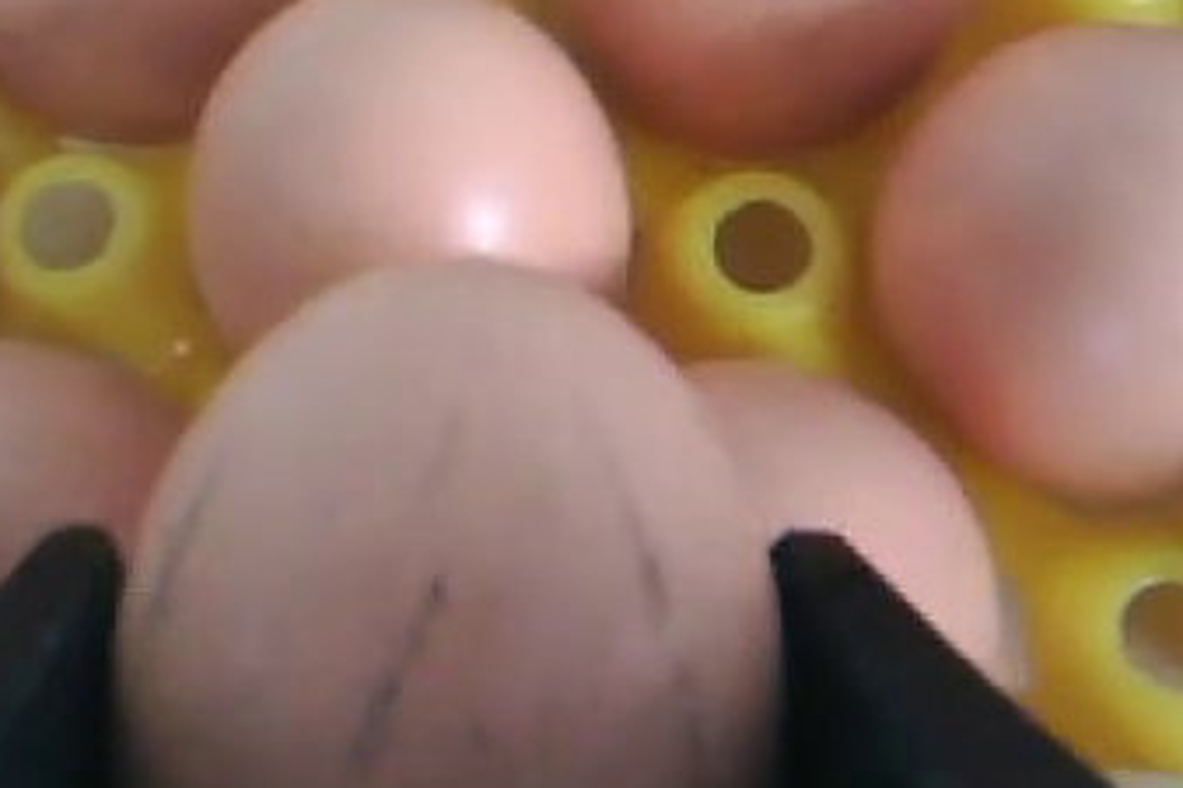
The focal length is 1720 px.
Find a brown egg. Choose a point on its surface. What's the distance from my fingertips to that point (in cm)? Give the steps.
Where the fingertips would meet: at (445, 655), depth ≈ 12.0 cm
Brown egg: at (446, 635), depth ≈ 9.1 cm
Forward = object depth − fingertip depth = 9.1 − 12.0 = -2.9 cm
Right of the fingertips ≈ 0.0 cm
Down from the fingertips ≈ -0.9 cm
Distance = √(forward² + right² + down²) = √((-2.9)² + 0.0² + (-0.9)²) = 3.0 cm
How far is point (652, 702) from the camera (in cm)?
9.2
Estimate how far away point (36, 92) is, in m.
0.177
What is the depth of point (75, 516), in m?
0.144
